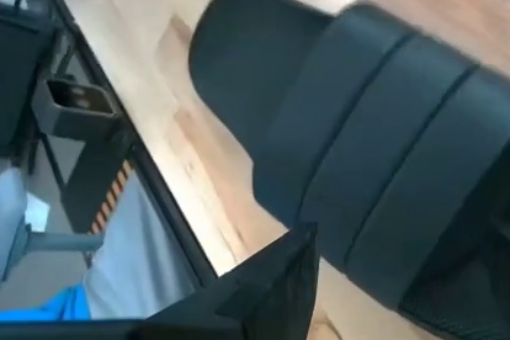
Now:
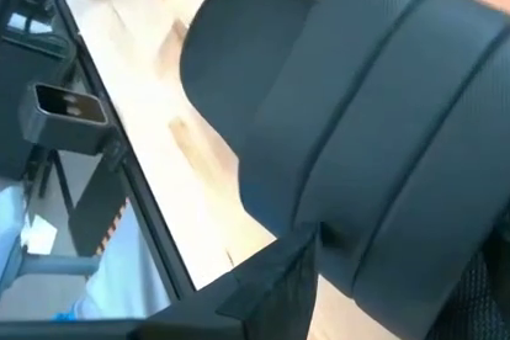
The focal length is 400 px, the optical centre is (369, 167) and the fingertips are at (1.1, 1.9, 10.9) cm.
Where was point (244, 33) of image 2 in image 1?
[246, 40]
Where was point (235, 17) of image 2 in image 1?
[237, 24]
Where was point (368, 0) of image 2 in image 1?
[360, 42]
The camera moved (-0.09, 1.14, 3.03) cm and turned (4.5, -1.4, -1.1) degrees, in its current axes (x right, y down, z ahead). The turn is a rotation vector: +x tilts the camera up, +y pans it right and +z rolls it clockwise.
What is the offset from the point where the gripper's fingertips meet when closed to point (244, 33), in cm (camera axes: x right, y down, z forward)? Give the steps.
In image 1: (246, 40)
Lens distortion: small
Without the rotation = (246, 40) rotated by (-4.5, 1.4, 1.1) degrees = (261, 72)
Disparity in y = 72 − 33 = 39 px
Pixels from centre = 72 − 167 = -95 px
Depth = (focal length × move down − pixels from centre × move ahead) / disparity = (400 × 1.14 − (-95) × 3.03) / 39 = (456 − (-287.85)) / 39 = 743.85 / 39 = 19.1 cm
Right of the camera = (x − centre x) × depth / focal length = (244 − 369) × 19.1 / 400 = -6.0 cm
Down from the camera = (y − centre y) × depth / focal length = (33 − 167) × 19.1 / 400 = -6.4 cm
From the fingertips = (right, down, depth) − fingertips = (-6.0, -6.4, 19.1) − (1.1, 1.9, 10.9) = (-7.1, -8.3, 8.2) cm
Between the fingers? no
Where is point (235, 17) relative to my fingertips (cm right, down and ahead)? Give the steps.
In image 1: (237, 24)
Lens distortion: small
Without the rotation = (237, 24) rotated by (-4.5, 1.4, 1.1) degrees = (253, 57)
Disparity in y = 57 − 17 = 40 px
Pixels from centre = 57 − 167 = -110 px
Depth = (focal length × move down − pixels from centre × move ahead) / disparity = (400 × 1.14 − (-110) × 3.03) / 40 = (456 − (-333.3)) / 40 = 789.3 / 40 = 19.7 cm
Right of the camera = (x − centre x) × depth / focal length = (235 − 369) × 19.7 / 400 = -6.6 cm
Down from the camera = (y − centre y) × depth / focal length = (17 − 167) × 19.7 / 400 = -7.4 cm
From the fingertips = (right, down, depth) − fingertips = (-6.6, -7.4, 19.7) − (1.1, 1.9, 10.9) = (-7.7, -9.3, 8.8) cm
Between the fingers? no
